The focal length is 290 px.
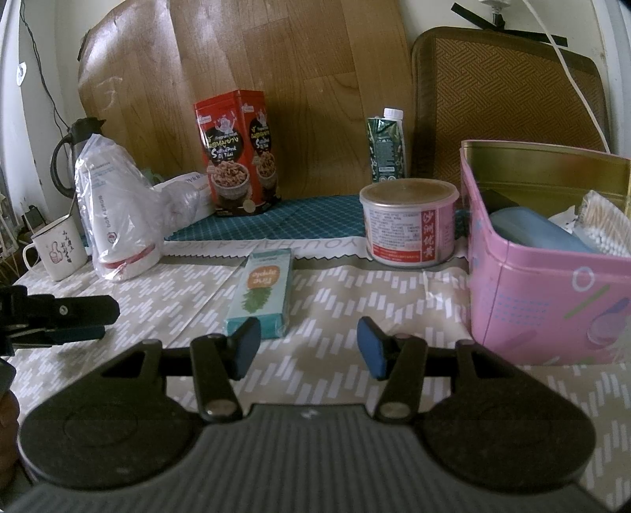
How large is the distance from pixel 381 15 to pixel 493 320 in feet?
1.374

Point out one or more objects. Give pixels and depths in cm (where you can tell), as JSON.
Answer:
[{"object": "pink tin", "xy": [552, 295], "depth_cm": 9.5}, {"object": "enamel mug", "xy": [59, 249]}, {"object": "cotton-swab pack", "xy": [606, 225]}, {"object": "round can", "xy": [408, 222], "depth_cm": 20.0}, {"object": "blue pouch", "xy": [532, 231], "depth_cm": 16.0}, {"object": "teal carton", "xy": [262, 300], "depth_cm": 19.2}]

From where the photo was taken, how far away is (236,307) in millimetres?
190

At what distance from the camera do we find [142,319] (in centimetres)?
20.8

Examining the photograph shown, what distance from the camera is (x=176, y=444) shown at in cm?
4.2

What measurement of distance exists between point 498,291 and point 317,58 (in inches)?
16.13

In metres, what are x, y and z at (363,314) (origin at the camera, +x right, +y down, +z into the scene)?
(0.031, 0.036, 0.177)

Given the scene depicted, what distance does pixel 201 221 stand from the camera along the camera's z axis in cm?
41.4

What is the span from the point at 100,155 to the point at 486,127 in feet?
1.582

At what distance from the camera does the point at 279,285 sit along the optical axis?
20.6 cm

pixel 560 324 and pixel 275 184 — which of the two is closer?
pixel 560 324

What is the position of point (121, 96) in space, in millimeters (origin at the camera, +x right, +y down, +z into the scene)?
(-418, -346, 465)

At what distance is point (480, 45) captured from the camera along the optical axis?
0.919 feet

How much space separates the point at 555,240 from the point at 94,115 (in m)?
0.842

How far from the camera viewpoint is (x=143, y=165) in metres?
0.545

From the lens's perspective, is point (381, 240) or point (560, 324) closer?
point (560, 324)

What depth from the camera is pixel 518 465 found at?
0.108ft

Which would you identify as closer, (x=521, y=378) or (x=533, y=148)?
(x=521, y=378)
